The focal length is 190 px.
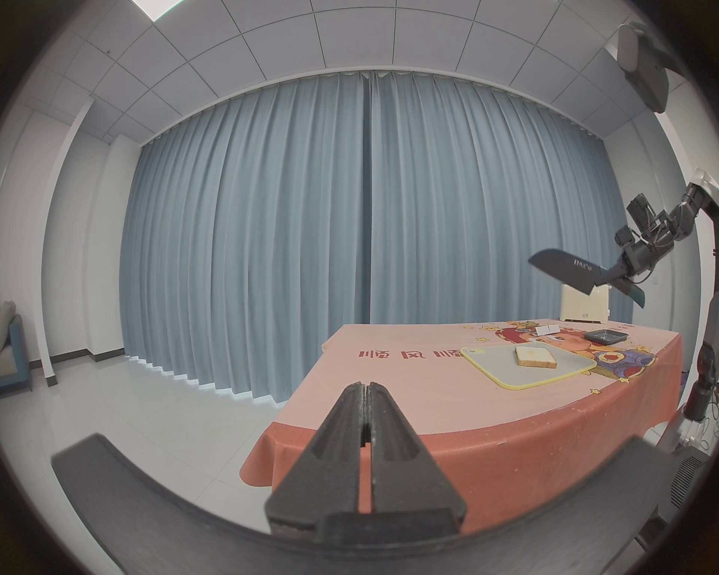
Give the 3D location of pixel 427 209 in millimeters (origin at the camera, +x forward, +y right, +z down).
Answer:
(1173, 435, -497)

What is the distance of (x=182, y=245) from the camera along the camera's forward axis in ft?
4.141

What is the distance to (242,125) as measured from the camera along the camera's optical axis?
4.103 ft

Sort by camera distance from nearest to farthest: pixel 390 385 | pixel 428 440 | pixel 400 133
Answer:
pixel 428 440 < pixel 390 385 < pixel 400 133

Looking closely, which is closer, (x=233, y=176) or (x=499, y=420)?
(x=499, y=420)

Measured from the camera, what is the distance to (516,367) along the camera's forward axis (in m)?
0.289

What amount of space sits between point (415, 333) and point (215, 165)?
6.401 feet

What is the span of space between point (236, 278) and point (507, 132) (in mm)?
2410

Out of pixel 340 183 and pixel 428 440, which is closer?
pixel 428 440

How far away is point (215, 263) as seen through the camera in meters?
1.249

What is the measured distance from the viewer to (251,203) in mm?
1214

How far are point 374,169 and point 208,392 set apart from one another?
2.123 m

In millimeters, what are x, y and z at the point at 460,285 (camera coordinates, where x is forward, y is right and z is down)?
(1163, 638, -5)

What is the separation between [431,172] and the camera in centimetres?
114.4

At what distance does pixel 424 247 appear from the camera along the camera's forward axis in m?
1.182

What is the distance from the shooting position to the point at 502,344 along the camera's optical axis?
0.431m

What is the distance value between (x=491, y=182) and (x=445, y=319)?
1017mm
